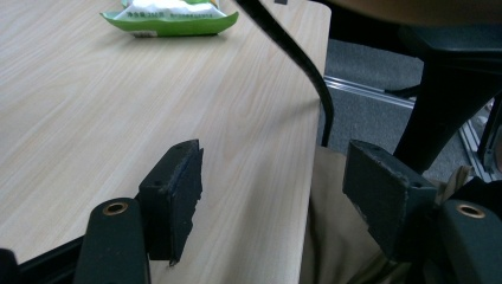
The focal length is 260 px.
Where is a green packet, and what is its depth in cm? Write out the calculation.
Position in the image: (150, 18)
Edges: (105, 18), (236, 18)
Apparent size = 236 - 105 = 131 px
True size ≈ 14.0 cm
Distance = focal length · true size / apparent size = 260 · 14.0 / 131 = 27.8 cm
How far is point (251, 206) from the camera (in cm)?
18.6
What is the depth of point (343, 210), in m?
0.262
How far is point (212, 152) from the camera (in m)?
0.213
